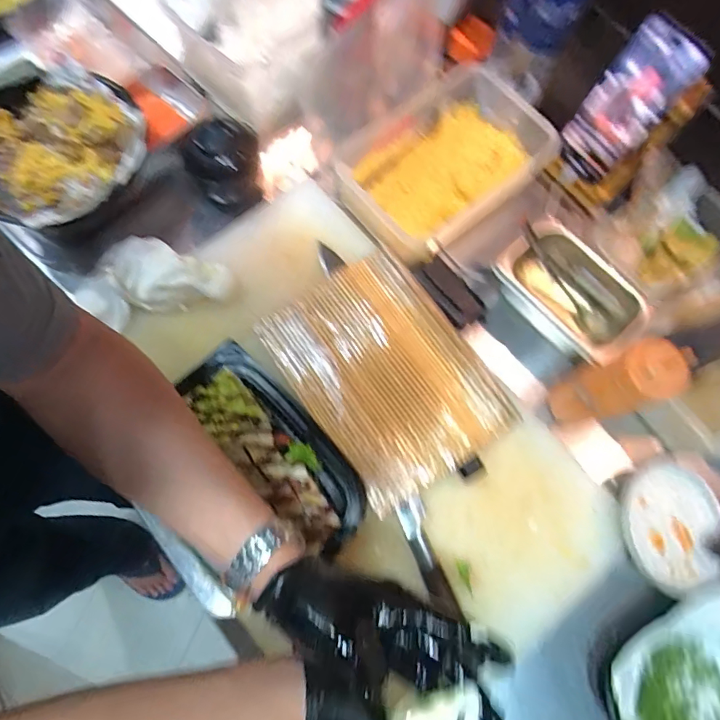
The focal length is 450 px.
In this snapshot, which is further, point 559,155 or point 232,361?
point 559,155

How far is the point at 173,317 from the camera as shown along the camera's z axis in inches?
21.34

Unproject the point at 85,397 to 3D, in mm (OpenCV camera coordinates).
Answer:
(-198, 28, 316)

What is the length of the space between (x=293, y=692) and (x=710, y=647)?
0.45 m

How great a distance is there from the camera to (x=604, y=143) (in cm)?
57.6

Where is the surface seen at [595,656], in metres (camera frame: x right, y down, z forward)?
(0.244, 0.309, 0.460)

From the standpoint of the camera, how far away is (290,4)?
0.61m

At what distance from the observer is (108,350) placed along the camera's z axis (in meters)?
0.34

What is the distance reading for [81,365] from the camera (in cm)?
31.8

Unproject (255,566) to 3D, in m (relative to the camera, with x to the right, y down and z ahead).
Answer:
(-0.070, 0.139, 0.290)

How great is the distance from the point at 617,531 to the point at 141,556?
1177 mm

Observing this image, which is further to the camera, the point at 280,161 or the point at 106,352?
the point at 280,161

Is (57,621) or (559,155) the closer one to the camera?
(559,155)

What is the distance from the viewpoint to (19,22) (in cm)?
58.7

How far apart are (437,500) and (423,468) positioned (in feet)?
0.12

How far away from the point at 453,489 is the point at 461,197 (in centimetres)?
36.5

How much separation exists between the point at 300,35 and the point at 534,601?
0.73 m

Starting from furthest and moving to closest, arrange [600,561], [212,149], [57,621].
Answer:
[57,621], [212,149], [600,561]

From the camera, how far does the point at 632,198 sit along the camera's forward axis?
586 millimetres

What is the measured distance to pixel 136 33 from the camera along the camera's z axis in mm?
616

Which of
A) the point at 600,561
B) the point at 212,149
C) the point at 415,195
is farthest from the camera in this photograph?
the point at 415,195

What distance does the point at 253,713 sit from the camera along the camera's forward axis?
29.5cm

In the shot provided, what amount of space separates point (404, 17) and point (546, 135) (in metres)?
0.28
